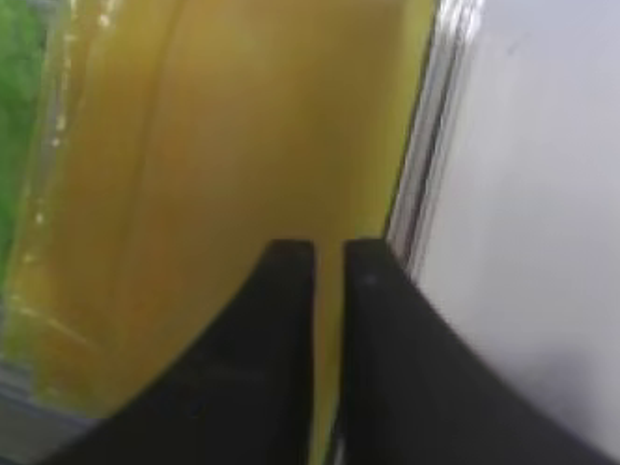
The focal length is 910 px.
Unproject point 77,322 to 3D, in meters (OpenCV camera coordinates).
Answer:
(-0.047, 0.018, 0.190)

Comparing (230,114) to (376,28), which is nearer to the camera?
(376,28)

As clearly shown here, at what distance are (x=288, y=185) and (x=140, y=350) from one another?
0.161ft

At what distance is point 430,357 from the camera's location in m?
0.088

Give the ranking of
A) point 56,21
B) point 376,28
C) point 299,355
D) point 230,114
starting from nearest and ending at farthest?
point 299,355
point 376,28
point 230,114
point 56,21

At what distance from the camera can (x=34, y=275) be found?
194 mm

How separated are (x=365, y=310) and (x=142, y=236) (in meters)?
0.093

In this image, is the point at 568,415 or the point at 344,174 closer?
the point at 344,174

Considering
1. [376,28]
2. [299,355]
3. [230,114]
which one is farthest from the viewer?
[230,114]

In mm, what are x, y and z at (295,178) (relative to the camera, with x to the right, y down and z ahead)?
(-2, -10, 160)

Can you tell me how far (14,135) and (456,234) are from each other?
10.1 cm

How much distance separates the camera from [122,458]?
0.225ft

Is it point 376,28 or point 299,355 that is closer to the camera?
point 299,355

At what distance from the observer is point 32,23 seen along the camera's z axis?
19.9 centimetres

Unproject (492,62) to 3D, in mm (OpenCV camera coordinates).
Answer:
(40, -37, 196)

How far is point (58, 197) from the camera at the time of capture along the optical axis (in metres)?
0.190

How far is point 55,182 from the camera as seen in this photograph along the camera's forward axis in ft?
0.625

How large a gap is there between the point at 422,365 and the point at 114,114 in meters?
0.114

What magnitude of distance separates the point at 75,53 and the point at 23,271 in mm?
47

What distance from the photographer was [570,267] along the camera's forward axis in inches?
7.74

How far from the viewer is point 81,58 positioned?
0.617 feet

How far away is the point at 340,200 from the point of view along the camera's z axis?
0.515 feet

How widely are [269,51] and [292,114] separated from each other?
1.3cm
